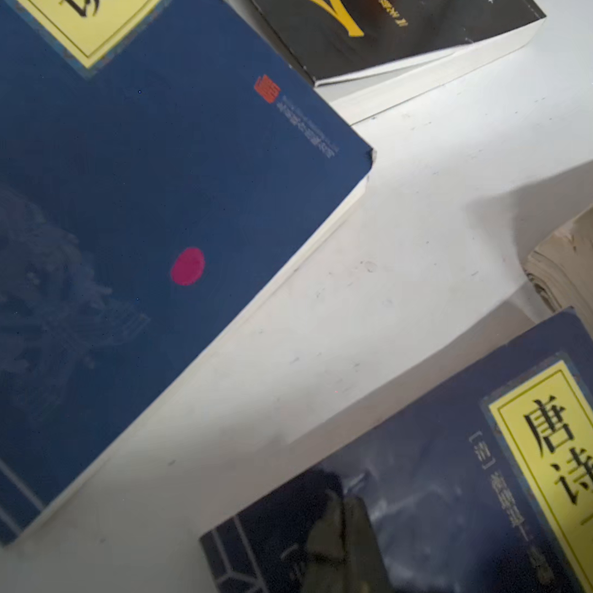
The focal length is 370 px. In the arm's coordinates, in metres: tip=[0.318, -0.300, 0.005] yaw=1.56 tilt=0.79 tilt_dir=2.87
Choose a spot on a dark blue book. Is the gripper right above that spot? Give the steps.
Dark blue book: pixel (516, 483)
Spot straight below the gripper: (336, 513)
Offset right in the picture ≈ 0.047 m
Offset up in the picture ≈ 0.008 m
Picture right, in the arm's axes = (cos(yaw), sin(yaw)) = (cos(1.56), sin(1.56)) = (0.011, 1.000)
Picture up, in the arm's axes = (-sin(yaw), cos(yaw)) = (-1.000, 0.011)
Move = offset right * picture right + offset up * picture up = 0.047 * (0.011, 1.000) + 0.008 * (-1.000, 0.011) = (-0.007, 0.047) m
New position = tip + move = (0.318, -0.300) + (-0.007, 0.047) = (0.311, -0.253) m
Length of the move = sqrt((-0.007)^2 + 0.047^2) = 0.048 m
Lined up (within 0.02 m)? 0.048 >= 0.02, so no
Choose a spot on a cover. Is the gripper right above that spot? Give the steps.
Cover: pixel (348, 26)
Spot straight below the gripper: (336, 513)
Offset right in the picture ≈ 0.001 m
Offset up in the picture ≈ 0.152 m
Picture right, in the arm's axes = (cos(yaw), sin(yaw)) = (cos(1.56), sin(1.56)) = (0.011, 1.000)
Picture up, in the arm's axes = (-sin(yaw), cos(yaw)) = (-1.000, 0.011)
Move = offset right * picture right + offset up * picture up = 0.001 * (0.011, 1.000) + 0.152 * (-1.000, 0.011) = (-0.152, 0.003) m
New position = tip + move = (0.318, -0.300) + (-0.152, 0.003) = (0.166, -0.297) m
Length of the move = sqrt((-0.152)^2 + 0.003^2) = 0.152 m
Lined up (within 0.02 m)? 0.152 >= 0.02, so no
